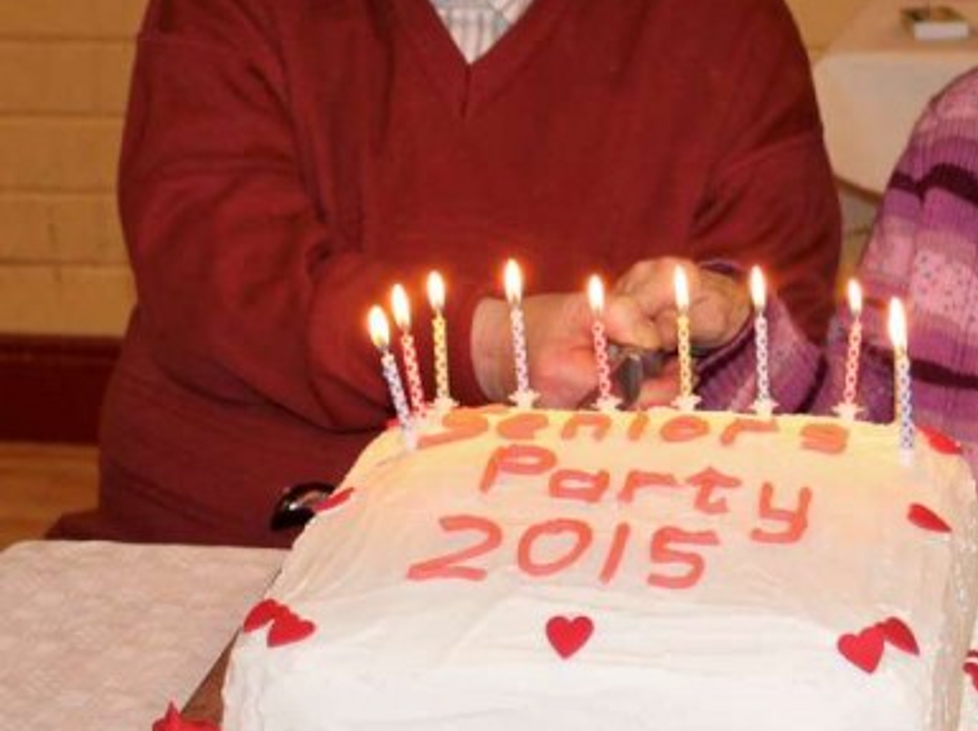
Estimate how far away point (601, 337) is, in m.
2.165
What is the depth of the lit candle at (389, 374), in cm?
204.9
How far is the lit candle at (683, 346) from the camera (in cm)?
216.4
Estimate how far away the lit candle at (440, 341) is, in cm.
212.9
